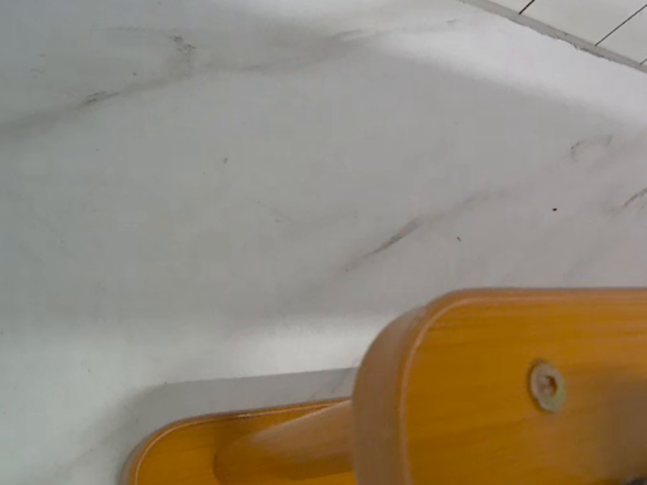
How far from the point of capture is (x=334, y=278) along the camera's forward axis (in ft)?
0.875

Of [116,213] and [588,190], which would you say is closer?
[116,213]

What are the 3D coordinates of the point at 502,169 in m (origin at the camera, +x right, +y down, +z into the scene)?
(0.098, -0.037, 0.337)

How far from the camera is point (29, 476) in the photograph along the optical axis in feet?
0.651

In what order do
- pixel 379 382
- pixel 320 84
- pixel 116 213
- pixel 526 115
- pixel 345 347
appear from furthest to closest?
1. pixel 526 115
2. pixel 320 84
3. pixel 345 347
4. pixel 116 213
5. pixel 379 382

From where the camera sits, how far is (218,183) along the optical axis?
0.258m

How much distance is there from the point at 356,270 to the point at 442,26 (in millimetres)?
150

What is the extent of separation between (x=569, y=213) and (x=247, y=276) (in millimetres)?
201

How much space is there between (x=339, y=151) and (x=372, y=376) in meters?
0.216

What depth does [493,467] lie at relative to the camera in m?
0.079

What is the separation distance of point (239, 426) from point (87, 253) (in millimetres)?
71

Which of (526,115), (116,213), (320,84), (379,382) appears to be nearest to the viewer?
(379,382)

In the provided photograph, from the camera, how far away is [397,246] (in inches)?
11.32

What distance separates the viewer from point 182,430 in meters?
0.215

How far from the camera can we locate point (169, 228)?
0.243m

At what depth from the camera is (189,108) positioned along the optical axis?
263 mm

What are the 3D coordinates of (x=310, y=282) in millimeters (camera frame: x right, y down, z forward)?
(-3, 15, 261)

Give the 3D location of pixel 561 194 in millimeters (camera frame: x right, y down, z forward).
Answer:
(138, -26, 355)

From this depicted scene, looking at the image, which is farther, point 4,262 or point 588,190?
point 588,190

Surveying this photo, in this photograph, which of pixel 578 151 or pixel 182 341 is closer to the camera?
pixel 182 341

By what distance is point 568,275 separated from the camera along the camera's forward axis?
341 mm

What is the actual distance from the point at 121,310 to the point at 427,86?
7.10 inches

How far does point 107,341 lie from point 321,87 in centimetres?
13.7
